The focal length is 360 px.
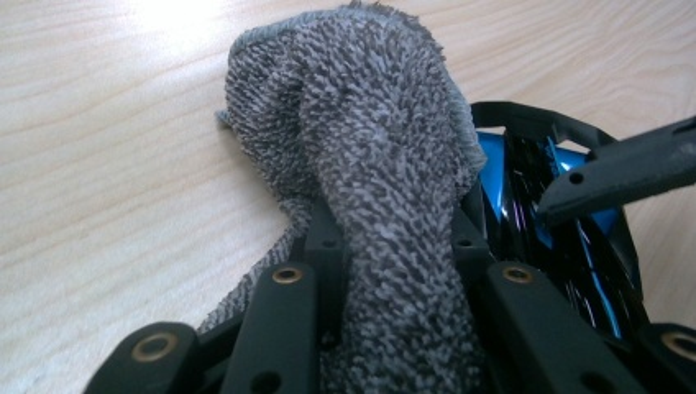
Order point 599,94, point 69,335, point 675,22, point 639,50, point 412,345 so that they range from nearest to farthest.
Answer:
point 412,345 → point 69,335 → point 599,94 → point 639,50 → point 675,22

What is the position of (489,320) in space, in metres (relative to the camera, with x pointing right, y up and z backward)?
(0.025, -0.021, -0.062)

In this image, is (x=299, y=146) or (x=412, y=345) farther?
(x=299, y=146)

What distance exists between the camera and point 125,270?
97 millimetres

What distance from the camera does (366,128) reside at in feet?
0.229

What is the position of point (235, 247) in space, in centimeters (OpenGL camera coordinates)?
(-3.4, -1.5, -10.9)

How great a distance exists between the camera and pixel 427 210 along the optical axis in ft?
0.216

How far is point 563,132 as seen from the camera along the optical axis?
12.8 centimetres

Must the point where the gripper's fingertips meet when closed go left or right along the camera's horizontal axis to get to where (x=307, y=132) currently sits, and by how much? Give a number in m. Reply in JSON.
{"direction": "left", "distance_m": 0.018}

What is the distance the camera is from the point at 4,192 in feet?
0.320

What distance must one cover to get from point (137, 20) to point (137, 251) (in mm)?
94

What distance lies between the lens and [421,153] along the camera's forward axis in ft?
0.231

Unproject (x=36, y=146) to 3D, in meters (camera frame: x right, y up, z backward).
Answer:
(-0.093, 0.015, -0.105)

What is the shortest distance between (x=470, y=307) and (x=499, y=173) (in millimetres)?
66

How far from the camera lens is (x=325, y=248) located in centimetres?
6.6

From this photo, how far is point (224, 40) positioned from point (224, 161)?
5.8 cm

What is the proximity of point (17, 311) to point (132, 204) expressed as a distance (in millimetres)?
36

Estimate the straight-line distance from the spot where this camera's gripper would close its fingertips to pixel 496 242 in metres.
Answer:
0.035

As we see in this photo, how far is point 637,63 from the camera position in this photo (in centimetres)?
23.5

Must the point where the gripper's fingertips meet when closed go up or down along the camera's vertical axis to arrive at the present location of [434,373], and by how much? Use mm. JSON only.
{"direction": "down", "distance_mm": 20}

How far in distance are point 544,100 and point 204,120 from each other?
167 millimetres

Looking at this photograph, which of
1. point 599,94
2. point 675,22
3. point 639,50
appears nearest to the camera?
point 599,94

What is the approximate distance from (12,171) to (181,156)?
44 mm

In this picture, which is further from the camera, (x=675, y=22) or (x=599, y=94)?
(x=675, y=22)

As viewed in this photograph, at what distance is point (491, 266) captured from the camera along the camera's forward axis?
0.214 ft

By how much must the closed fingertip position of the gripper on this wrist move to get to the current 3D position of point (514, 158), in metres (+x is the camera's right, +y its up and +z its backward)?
(0.047, 0.021, -0.007)
